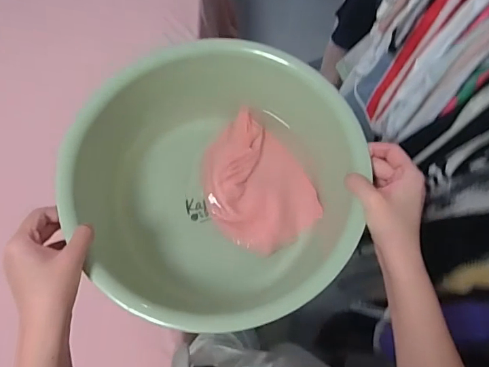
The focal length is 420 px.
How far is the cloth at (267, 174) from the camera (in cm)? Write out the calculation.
Opposite edges: (209, 145), (299, 235)
Physical span ≈ 15.6 cm
Span in pixels = √((299 − 209)² + (235 − 145)²) = 127 px
Distance from the camera = focal length × physical span ÷ span in pixels = 420 × 15.6 ÷ 127 = 51.6 cm
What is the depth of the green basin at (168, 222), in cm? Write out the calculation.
Opposite edges: (57, 177), (371, 177)
Physical span ≈ 35.0 cm
Span in pixels = 371 − 57 = 314 px
Distance from the camera = focal length × physical span ÷ span in pixels = 420 × 35.0 ÷ 314 = 46.8 cm
